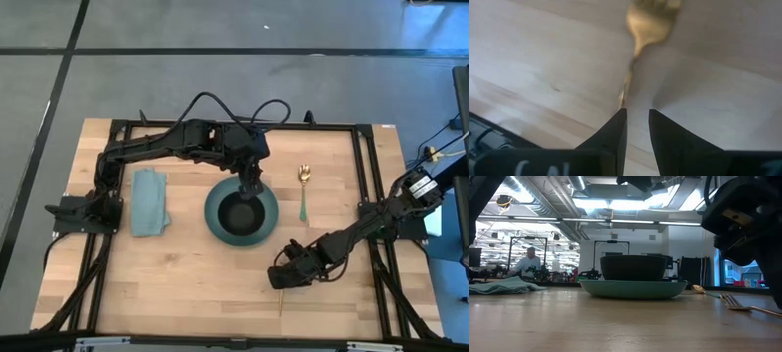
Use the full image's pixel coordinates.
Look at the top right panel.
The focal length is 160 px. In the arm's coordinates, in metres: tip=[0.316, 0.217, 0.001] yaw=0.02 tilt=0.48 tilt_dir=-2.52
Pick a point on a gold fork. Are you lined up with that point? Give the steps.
Gold fork: pixel (651, 22)
Spot straight below the gripper: (643, 107)
Gap right in the picture: about -0.001 m
Gap up in the picture: about 0.058 m
Picture right, in the arm's axes = (cos(yaw), sin(yaw)) = (cos(0.02), sin(0.02)) = (1.000, 0.020)
Picture up, in the arm's axes = (-sin(yaw), cos(yaw)) = (-0.020, 1.000)
Move = gap right * picture right + gap up * picture up = -0.001 * (1.000, 0.020) + 0.058 * (-0.020, 1.000) = (-0.002, 0.058) m
New position = tip + move = (0.316, 0.217) + (-0.002, 0.058) = (0.314, 0.275) m
Distance to move = sqrt((-0.002)^2 + 0.058^2) = 0.058 m
Lined up (within 0.02 m)? 0.058 >= 0.02, so no
